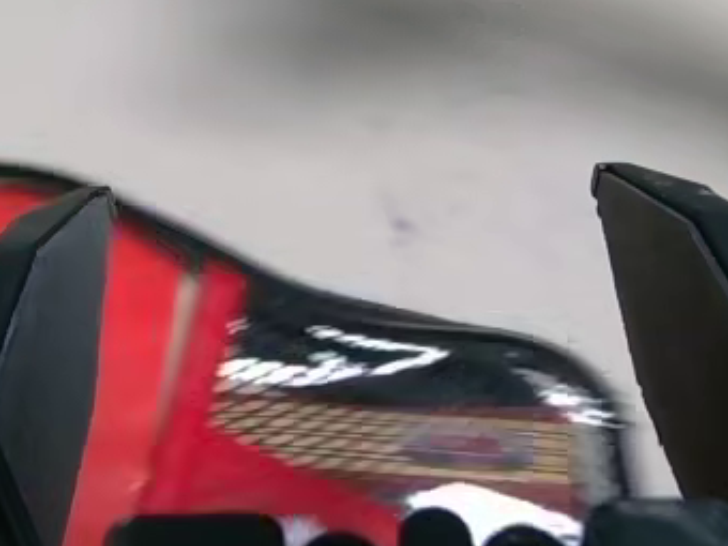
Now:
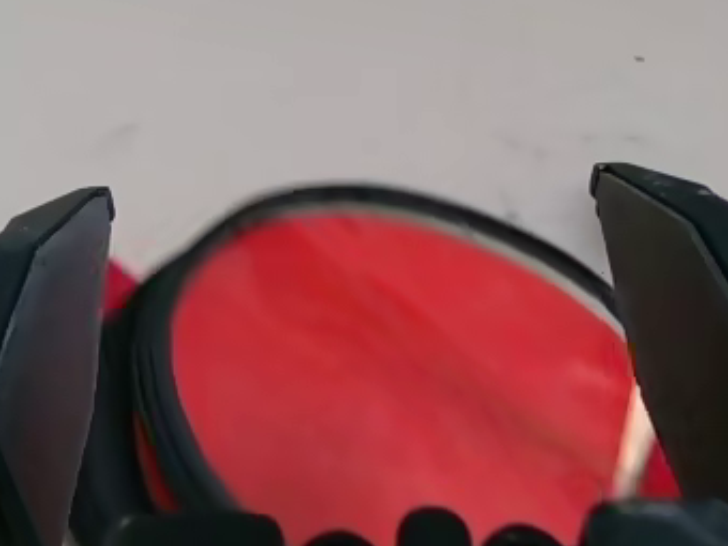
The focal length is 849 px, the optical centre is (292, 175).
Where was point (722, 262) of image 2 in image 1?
on the gripper
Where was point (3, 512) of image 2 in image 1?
on the gripper
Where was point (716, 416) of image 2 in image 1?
on the gripper
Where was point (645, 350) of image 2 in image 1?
on the gripper
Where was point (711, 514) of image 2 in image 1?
on the gripper
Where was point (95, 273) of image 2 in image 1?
on the gripper
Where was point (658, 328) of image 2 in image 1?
on the gripper
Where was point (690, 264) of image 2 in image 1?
on the gripper
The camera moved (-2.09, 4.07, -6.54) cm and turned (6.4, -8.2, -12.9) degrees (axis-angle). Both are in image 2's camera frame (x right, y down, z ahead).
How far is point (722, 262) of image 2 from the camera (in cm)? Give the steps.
In image 1: it moves with the camera, so can't triangulate
Depth ≈ 9.2 cm
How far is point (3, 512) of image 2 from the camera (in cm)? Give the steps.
In image 1: it moves with the camera, so can't triangulate
Depth ≈ 8.4 cm
